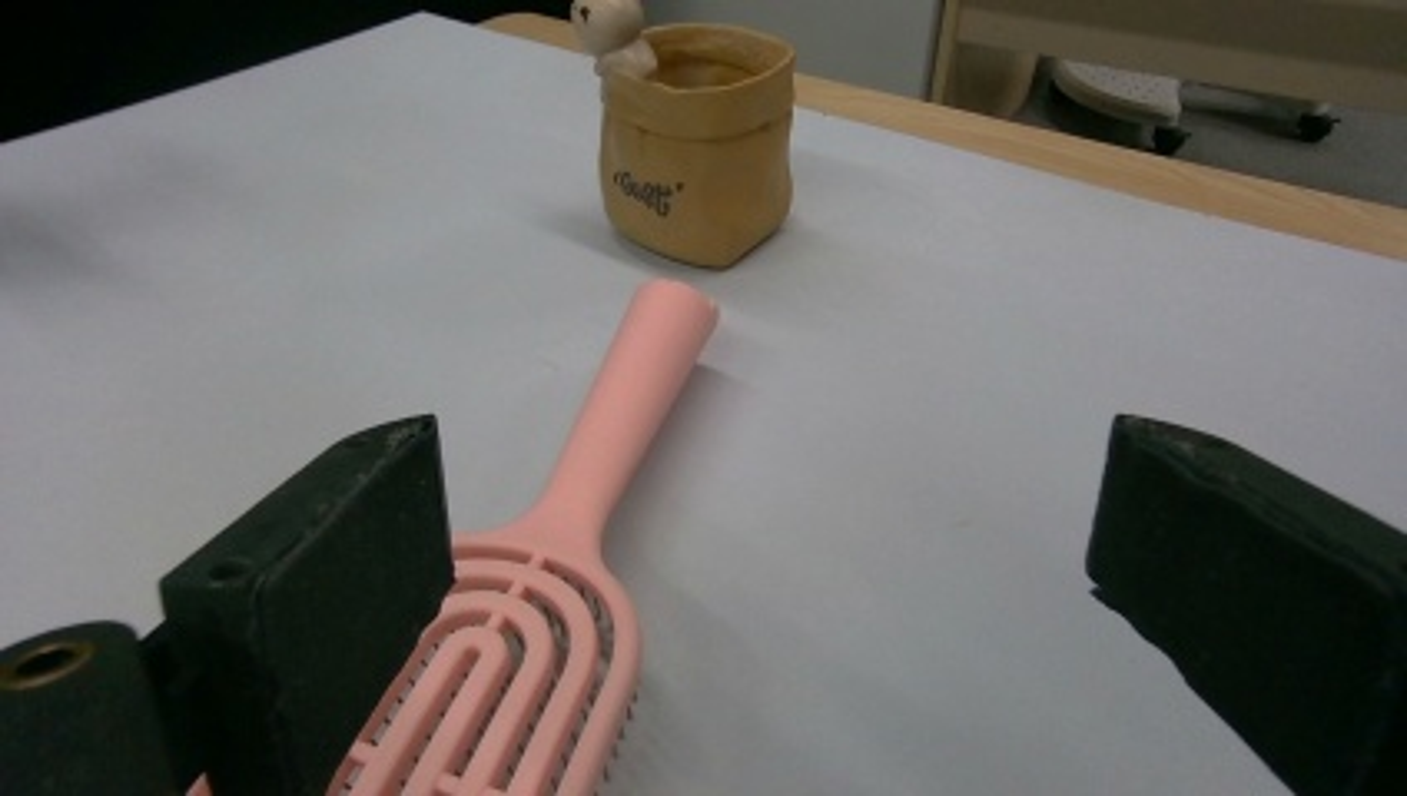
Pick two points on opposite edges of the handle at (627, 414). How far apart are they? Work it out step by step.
Actual span ≈ 2.3 cm
Opposite edges: (588, 395), (656, 429)
Span in pixels = √((656 − 588)² + (429 − 395)²) = 76 px
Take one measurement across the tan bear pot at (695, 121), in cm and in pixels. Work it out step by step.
Actual span ≈ 7.5 cm
Opposite edges: (601, 143), (787, 147)
Span in pixels = √((787 − 601)² + (147 − 143)²) = 186 px
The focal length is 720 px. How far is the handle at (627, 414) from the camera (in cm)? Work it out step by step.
Distance = focal length × actual span ÷ span in pixels = 720 × 2.3 ÷ 76 = 21.8 cm
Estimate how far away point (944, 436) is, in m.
0.230
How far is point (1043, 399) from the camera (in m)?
0.238
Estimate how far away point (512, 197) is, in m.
0.365
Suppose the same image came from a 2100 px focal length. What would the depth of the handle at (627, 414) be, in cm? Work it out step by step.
Distance = focal length × actual span ÷ span in pixels = 2100 × 2.3 ÷ 76 = 63.6 cm
